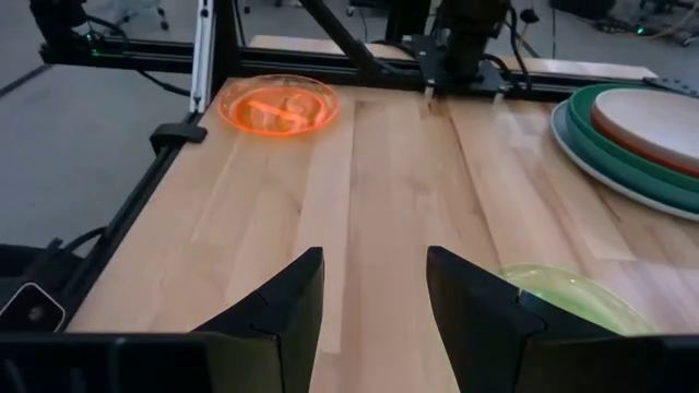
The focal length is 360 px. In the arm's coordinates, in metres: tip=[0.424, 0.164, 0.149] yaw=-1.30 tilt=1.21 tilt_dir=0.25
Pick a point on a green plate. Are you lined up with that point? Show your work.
Green plate: at (564, 288)
Where the gripper would land if lowered straight down: below the picture
Offset right in the picture ≈ 0.178 m
Offset up in the picture ≈ 0.100 m
Picture right, in the arm's axes = (cos(yaw), sin(yaw)) = (cos(-1.30), sin(-1.30)) = (0.267, -0.964)
Picture up, in the arm's axes = (-sin(yaw), cos(yaw)) = (0.964, 0.267)
Move = offset right × picture right + offset up × picture up = 0.178 × (0.267, -0.964) + 0.100 × (0.964, 0.267) = (0.144, -0.145) m
Goal = tip + move = (0.424, 0.164) + (0.144, -0.145) = (0.568, 0.019) m
Length of the move = √(0.144² + (-0.145)²) = 0.204 m
Lined up (within 0.02 m)? 0.204 ≥ 0.02, so no
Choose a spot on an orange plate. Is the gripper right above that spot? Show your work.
Orange plate: at (277, 105)
Where the gripper would land if lowered straight down: below the picture
Offset right in the picture ≈ -0.094 m
Offset up in the picture ≈ 0.364 m
Picture right, in the arm's axes = (cos(yaw), sin(yaw)) = (cos(-1.30), sin(-1.30)) = (0.267, -0.964)
Picture up, in the arm's axes = (-sin(yaw), cos(yaw)) = (0.964, 0.267)
Move = offset right × picture right + offset up × picture up = -0.094 × (0.267, -0.964) + 0.364 × (0.964, 0.267) = (0.326, 0.188) m
Goal = tip + move = (0.424, 0.164) + (0.326, 0.188) = (0.750, 0.352) m
Length of the move = √(0.326² + 0.188²) = 0.376 m
Lined up (within 0.02 m)? 0.376 ≥ 0.02, so no
